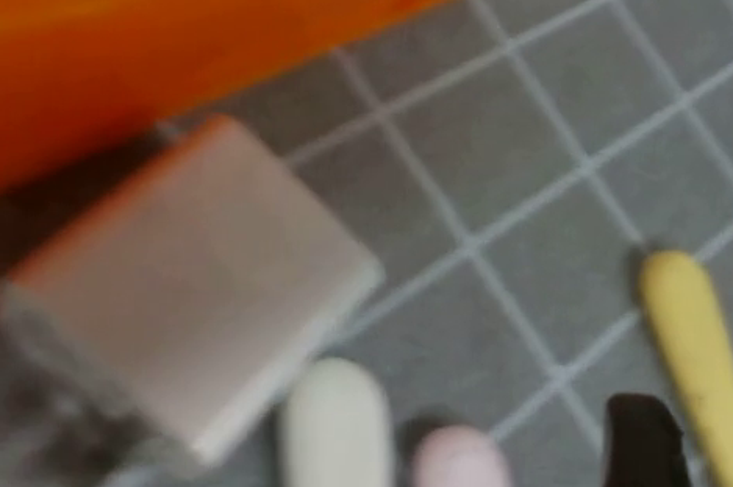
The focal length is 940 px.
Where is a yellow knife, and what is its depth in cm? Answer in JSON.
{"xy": [711, 373], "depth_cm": 27.8}
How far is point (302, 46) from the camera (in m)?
0.243
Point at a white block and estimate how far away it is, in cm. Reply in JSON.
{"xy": [189, 286], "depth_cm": 16.7}
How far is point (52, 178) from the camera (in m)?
0.215
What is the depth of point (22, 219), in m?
0.210
